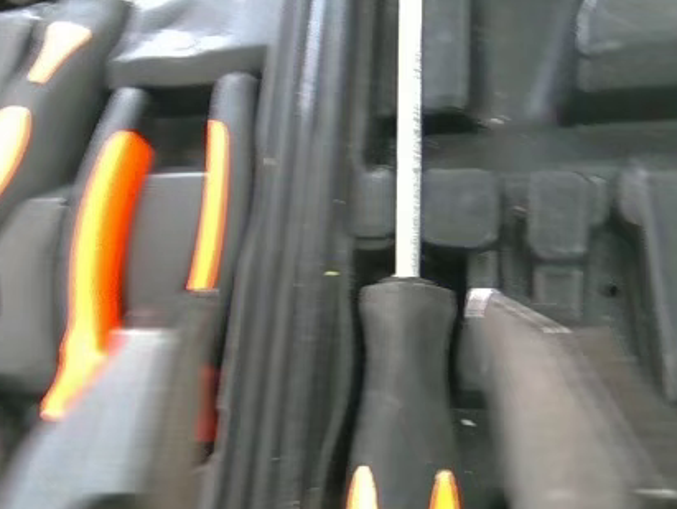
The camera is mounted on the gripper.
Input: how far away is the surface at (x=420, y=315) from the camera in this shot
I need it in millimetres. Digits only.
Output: 145
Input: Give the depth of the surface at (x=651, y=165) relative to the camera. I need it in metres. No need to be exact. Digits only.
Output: 0.15
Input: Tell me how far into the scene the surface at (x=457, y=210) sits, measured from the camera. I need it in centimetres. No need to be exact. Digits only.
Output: 15
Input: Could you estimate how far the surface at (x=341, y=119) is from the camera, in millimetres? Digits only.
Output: 164
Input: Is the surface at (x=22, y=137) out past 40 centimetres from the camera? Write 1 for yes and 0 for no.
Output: 0
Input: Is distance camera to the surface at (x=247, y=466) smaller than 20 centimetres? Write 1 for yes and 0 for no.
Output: 1
